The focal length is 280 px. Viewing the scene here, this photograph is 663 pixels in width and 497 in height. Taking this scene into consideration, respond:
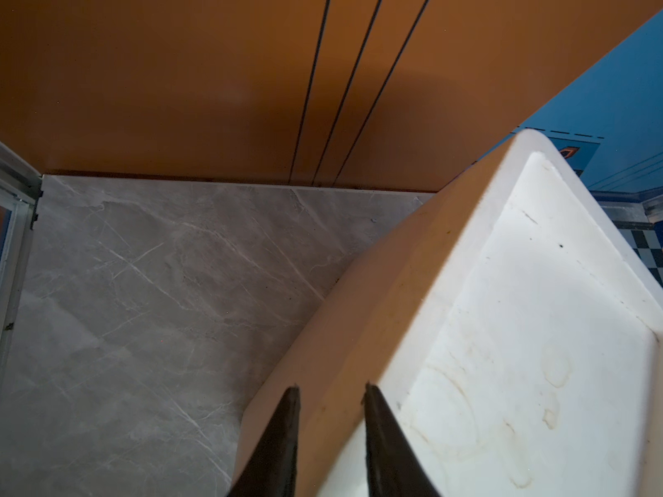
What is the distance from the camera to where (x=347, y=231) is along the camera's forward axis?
430mm

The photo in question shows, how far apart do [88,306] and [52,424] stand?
0.362 ft

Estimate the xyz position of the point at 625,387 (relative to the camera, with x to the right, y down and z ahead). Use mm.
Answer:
(192, 85, 181)

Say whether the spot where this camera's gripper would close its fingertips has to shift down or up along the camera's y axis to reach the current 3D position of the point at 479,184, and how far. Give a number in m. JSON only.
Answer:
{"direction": "up", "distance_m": 0.082}

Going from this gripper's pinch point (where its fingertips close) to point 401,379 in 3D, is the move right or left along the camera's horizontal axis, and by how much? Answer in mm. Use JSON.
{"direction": "right", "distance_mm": 25}

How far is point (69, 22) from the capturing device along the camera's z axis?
0.652ft

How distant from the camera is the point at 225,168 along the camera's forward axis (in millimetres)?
385

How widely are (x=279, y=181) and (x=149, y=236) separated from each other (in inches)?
7.36

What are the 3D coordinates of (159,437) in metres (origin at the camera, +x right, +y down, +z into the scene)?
(-0.185, 0.191, 0.308)

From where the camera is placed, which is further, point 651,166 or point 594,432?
point 651,166

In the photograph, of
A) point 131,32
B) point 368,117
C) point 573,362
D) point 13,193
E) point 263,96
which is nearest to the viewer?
point 573,362

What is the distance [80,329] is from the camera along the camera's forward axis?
12.35 inches

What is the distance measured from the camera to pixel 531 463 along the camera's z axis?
15.0 centimetres

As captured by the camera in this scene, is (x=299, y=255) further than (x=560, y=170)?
Yes

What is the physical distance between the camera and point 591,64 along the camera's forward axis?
0.907 ft

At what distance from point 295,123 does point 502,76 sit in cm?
22.3

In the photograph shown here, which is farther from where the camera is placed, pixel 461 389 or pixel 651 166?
pixel 651 166

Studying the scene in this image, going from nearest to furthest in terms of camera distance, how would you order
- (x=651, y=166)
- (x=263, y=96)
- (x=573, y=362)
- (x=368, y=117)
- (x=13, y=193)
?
(x=573, y=362) → (x=263, y=96) → (x=368, y=117) → (x=13, y=193) → (x=651, y=166)

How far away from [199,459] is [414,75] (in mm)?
440

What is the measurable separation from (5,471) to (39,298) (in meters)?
0.153

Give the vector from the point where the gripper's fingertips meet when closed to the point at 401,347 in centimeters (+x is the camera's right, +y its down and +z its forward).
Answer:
(2.6, -1.3, 1.3)

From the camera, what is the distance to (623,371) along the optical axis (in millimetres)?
184

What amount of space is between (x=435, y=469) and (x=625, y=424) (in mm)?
139

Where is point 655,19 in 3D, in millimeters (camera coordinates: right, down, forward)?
(287, -190, 241)

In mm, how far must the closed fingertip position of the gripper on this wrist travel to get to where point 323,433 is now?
24

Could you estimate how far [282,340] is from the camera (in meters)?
0.365

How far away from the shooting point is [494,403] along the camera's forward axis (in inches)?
6.01
